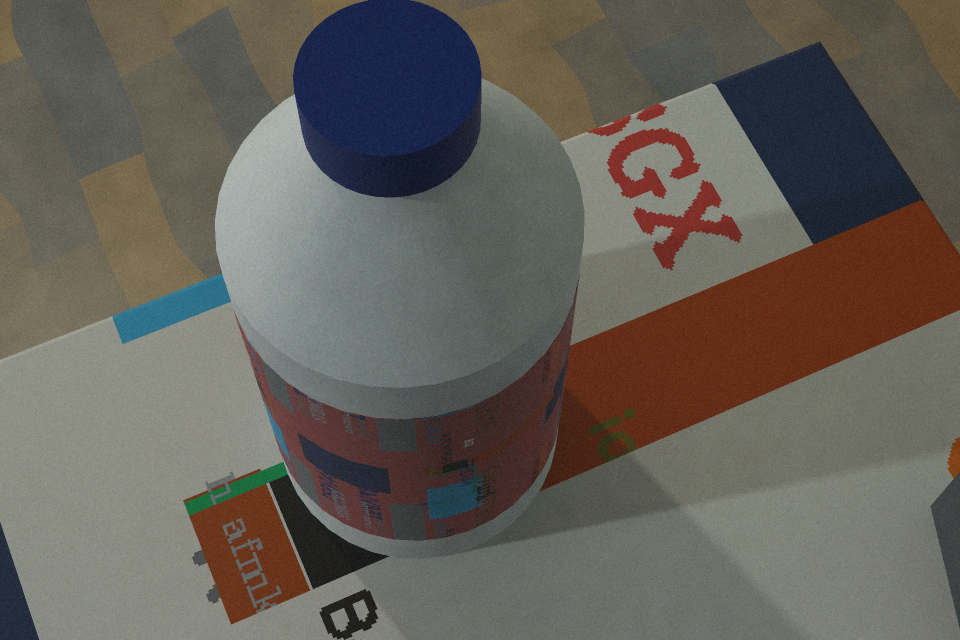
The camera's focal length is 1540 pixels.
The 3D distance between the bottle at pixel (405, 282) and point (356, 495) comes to three inches.
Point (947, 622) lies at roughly fourteen inches from the camera.
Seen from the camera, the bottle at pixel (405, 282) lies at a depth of ten inches.
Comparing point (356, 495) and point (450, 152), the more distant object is point (356, 495).
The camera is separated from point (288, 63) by fifty inches.
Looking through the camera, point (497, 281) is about eleven inches away.
